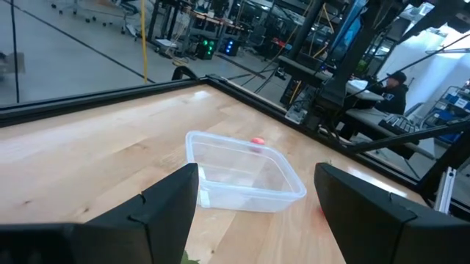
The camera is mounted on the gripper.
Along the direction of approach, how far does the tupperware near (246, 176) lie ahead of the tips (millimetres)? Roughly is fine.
roughly 265 mm
